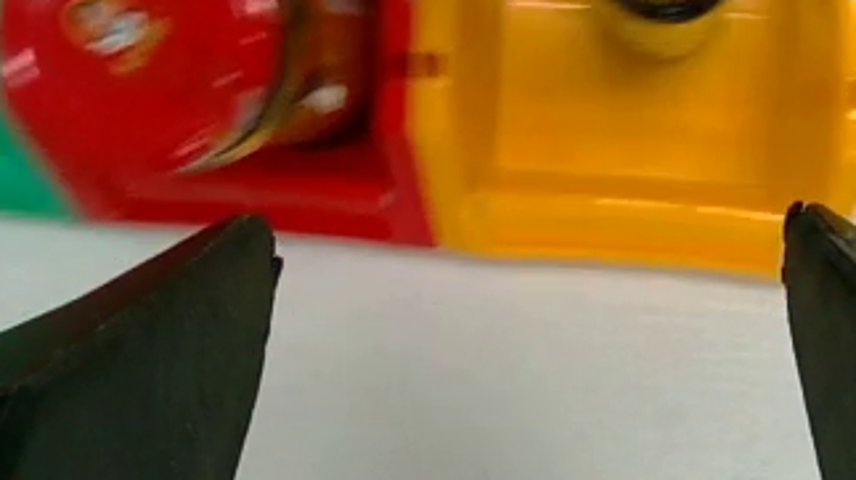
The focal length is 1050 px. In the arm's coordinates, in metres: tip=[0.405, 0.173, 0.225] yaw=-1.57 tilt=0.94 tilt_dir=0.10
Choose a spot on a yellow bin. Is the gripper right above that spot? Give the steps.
Yellow bin: at (568, 147)
Spot straight below the gripper: (620, 192)
Gap right in the picture ≈ -0.020 m
Gap up in the picture ≈ 0.014 m
Picture right, in the arm's axes = (cos(yaw), sin(yaw)) = (cos(-1.57), sin(-1.57)) = (0.001, -1.000)
Picture up, in the arm's axes = (-sin(yaw), cos(yaw)) = (1.000, 0.001)
Move = gap right × picture right + gap up × picture up = -0.020 × (0.001, -1.000) + 0.014 × (1.000, 0.001) = (0.014, 0.020) m
Goal = tip + move = (0.405, 0.173) + (0.014, 0.020) = (0.419, 0.193) m
Distance to move = √(0.014² + 0.020²) = 0.024 m
Lined up (within 0.02 m)? 0.024 ≥ 0.02, so no
